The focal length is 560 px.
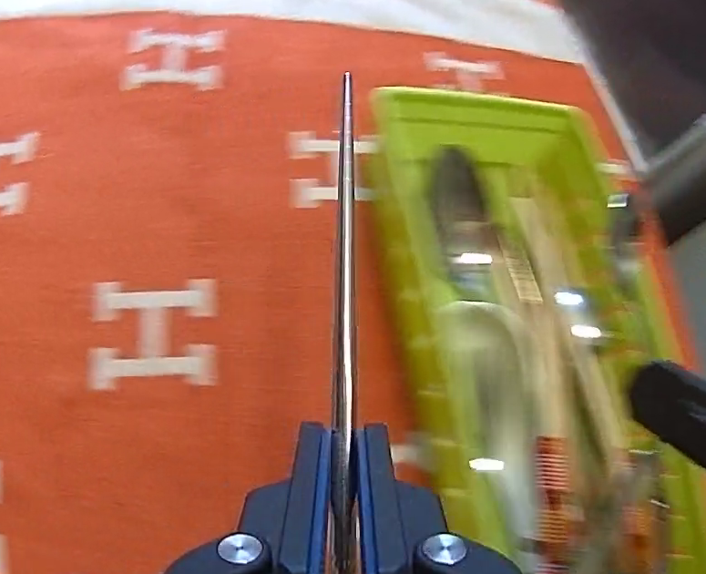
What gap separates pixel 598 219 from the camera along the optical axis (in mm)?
275

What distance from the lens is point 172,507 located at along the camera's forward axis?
19.3cm

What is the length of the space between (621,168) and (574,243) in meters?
0.103

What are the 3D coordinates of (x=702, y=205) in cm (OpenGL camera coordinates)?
(54.7, 12.8, -75.2)

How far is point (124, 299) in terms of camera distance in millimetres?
218

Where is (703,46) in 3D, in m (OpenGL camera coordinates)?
(0.480, 0.329, -0.608)

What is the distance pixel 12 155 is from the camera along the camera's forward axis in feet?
0.743

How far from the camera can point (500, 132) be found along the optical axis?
0.283 metres

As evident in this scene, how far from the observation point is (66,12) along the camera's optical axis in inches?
10.57

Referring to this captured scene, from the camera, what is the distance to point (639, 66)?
2.405ft

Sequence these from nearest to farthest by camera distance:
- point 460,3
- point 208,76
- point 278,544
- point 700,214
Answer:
point 278,544
point 208,76
point 460,3
point 700,214

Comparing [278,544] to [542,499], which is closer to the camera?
[278,544]

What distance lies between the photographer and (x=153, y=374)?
210mm

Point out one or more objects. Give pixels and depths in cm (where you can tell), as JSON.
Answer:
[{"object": "green cutlery tray", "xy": [543, 116], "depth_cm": 28.0}, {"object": "metal chopstick", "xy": [344, 280]}]

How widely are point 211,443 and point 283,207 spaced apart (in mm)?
112

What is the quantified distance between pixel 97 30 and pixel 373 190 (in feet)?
0.592

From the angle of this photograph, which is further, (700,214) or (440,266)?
(700,214)

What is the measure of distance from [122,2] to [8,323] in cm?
20.2
